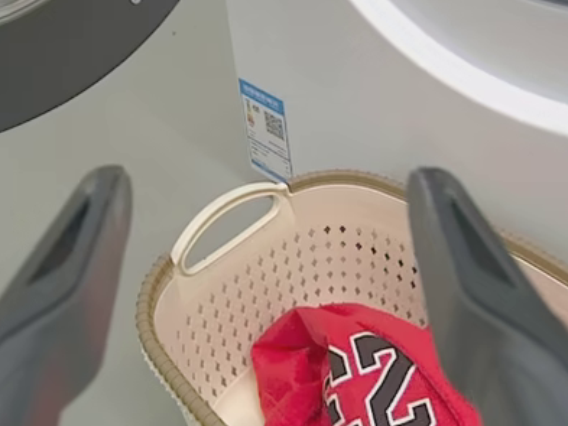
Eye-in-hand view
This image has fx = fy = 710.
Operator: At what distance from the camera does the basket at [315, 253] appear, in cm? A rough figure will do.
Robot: 57
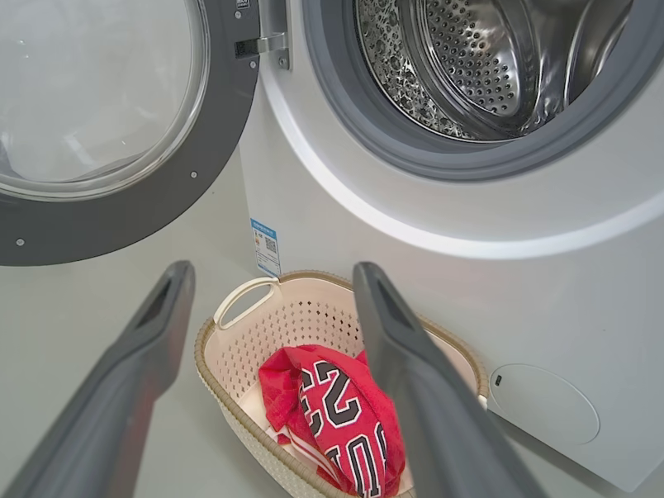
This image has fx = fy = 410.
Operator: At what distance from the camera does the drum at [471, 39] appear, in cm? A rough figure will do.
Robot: 67
